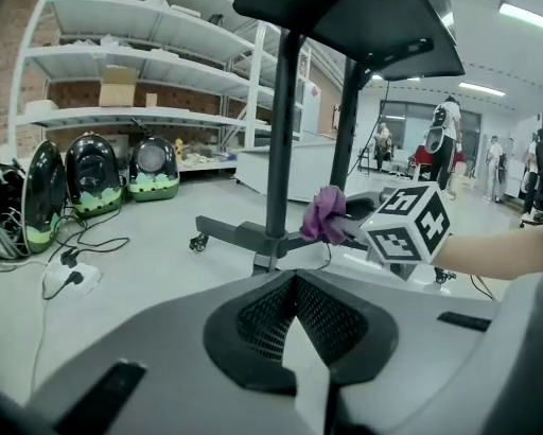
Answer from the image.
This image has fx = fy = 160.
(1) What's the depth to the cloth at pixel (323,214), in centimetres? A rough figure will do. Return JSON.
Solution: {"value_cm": 27}
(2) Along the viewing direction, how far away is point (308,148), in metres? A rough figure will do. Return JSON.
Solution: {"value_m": 0.88}
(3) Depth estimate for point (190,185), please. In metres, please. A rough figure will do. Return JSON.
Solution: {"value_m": 1.38}
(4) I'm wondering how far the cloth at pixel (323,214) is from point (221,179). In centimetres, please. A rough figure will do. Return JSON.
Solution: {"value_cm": 154}
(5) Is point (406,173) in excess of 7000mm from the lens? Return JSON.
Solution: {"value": false}
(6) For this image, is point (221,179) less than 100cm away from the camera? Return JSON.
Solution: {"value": false}
